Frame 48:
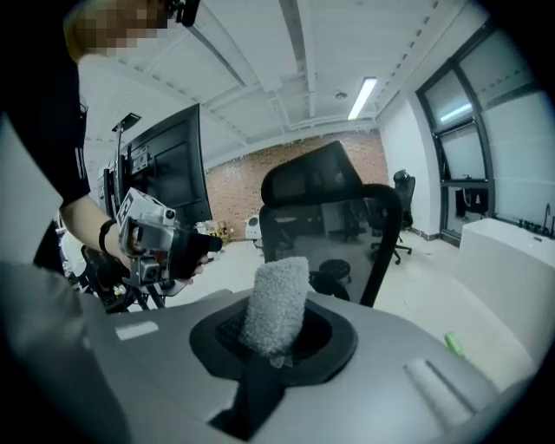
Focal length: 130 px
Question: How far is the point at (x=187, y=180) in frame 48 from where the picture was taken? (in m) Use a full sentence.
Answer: By my estimate, the point at (x=187, y=180) in frame 48 is 0.57m from the camera.

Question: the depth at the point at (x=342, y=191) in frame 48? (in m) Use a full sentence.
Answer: From the lens, the point at (x=342, y=191) in frame 48 is about 0.32m away.

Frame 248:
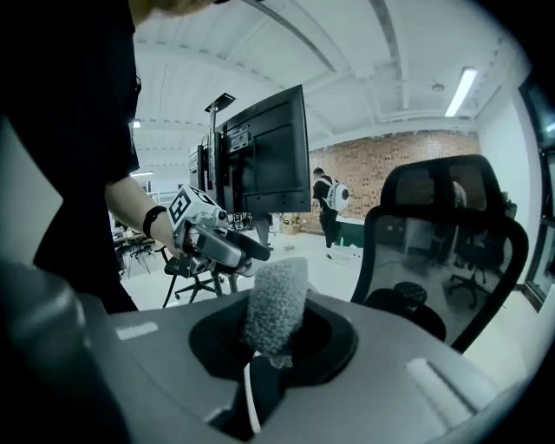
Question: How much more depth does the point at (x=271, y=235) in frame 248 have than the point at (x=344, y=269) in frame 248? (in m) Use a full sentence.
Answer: The point at (x=271, y=235) in frame 248 is farther from the camera than the point at (x=344, y=269) in frame 248 by 2.14m.

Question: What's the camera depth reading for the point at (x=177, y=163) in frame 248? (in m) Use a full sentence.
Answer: The depth at the point at (x=177, y=163) in frame 248 is 3.35m.

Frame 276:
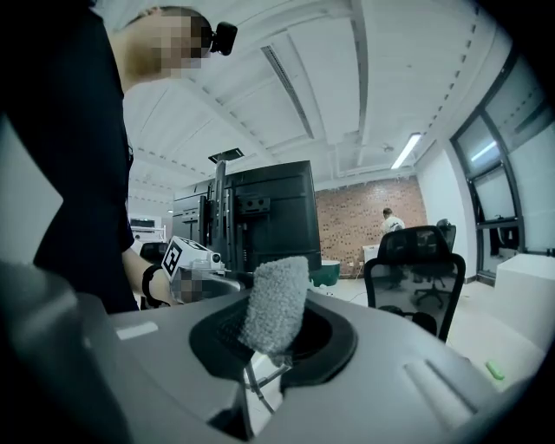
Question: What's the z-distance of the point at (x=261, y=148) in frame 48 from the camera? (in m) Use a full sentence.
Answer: The photo places the point at (x=261, y=148) in frame 48 at a depth of 3.24m.

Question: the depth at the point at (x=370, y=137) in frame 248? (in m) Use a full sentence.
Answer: The distance from the camera to the point at (x=370, y=137) in frame 248 comes out to 2.32m.

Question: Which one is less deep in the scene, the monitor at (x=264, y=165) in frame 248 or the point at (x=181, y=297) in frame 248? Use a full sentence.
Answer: Out of the monitor at (x=264, y=165) in frame 248 and the point at (x=181, y=297) in frame 248, closest to the camera is the monitor at (x=264, y=165) in frame 248.

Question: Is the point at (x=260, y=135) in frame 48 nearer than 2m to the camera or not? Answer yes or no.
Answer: no

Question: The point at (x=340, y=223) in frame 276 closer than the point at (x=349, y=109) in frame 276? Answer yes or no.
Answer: no

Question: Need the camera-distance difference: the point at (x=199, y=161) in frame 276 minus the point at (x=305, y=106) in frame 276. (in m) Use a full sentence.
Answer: The depth gap between the point at (x=305, y=106) in frame 276 and the farther point at (x=199, y=161) in frame 276 is 1.19m.

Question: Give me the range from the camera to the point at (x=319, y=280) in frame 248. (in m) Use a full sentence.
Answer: Seen from the camera, the point at (x=319, y=280) in frame 248 lies at a depth of 1.67m.

